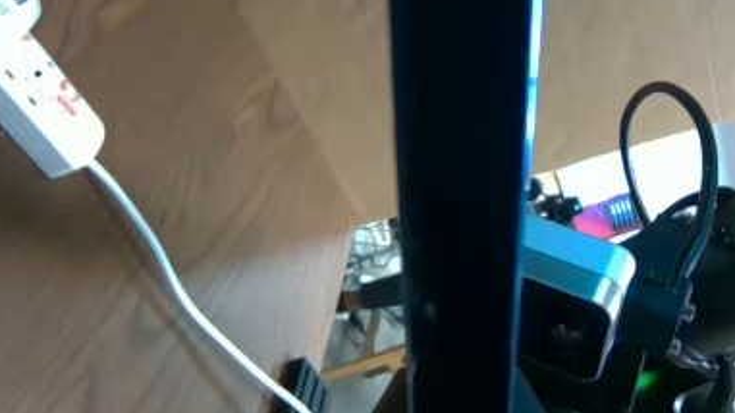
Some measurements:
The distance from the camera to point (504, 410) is 65 mm.
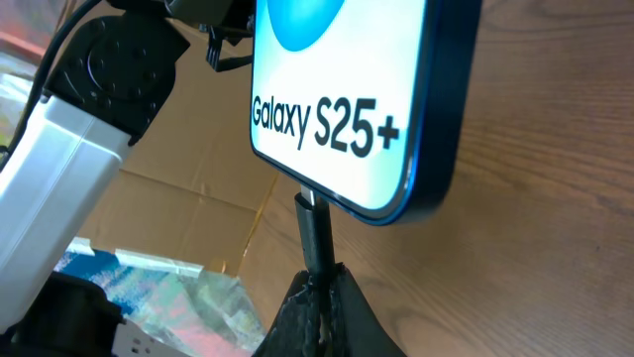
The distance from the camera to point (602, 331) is 270 mm.
